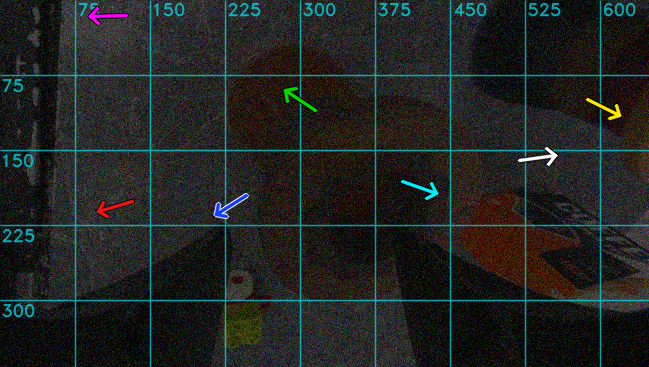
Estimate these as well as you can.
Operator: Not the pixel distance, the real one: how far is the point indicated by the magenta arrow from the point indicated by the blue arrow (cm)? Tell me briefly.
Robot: They're about 15.6 cm apart.
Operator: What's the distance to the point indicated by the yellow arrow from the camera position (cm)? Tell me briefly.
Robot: I'd estimate 20.6 cm.
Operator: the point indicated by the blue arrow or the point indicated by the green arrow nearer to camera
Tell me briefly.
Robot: The nearer one is the point indicated by the green arrow.
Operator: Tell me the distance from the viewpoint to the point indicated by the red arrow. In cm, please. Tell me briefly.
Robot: About 26.2 cm from the camera.
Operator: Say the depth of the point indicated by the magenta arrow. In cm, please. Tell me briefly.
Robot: About 20.3 cm from the camera.
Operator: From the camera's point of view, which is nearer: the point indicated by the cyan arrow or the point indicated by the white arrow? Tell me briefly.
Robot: The point indicated by the cyan arrow is in front.
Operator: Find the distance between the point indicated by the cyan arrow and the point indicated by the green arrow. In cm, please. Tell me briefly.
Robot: I'd say 9.7 cm.
